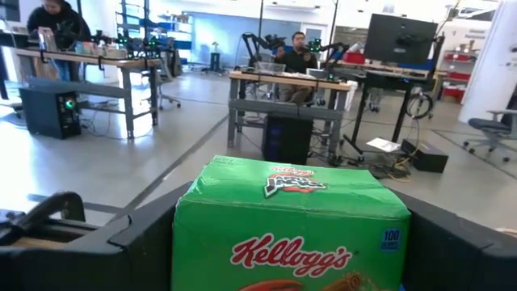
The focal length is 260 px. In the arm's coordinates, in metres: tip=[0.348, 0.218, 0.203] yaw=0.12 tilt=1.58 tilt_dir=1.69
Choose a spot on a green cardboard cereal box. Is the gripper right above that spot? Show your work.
Green cardboard cereal box: pixel (287, 227)
Spot straight below the gripper: (285, 193)
Offset right in the image ≈ -0.004 m
Offset up in the image ≈ -0.033 m
Image right, in the arm's axes = (cos(yaw), sin(yaw)) = (cos(0.12), sin(0.12)) = (0.993, 0.120)
Image up, in the arm's axes = (-sin(yaw), cos(yaw)) = (-0.120, 0.993)
Move = offset right × image right + offset up × image up = -0.004 × (0.993, 0.120) + (-0.033) × (-0.120, 0.993) = (0.000, -0.033) m
Goal = tip + move = (0.348, 0.218) + (0.000, -0.033) = (0.348, 0.185) m
Length of the move = √(0.000² + (-0.033)²) = 0.033 m
Lined up (within 0.02 m)? 0.033 ≥ 0.02, so no
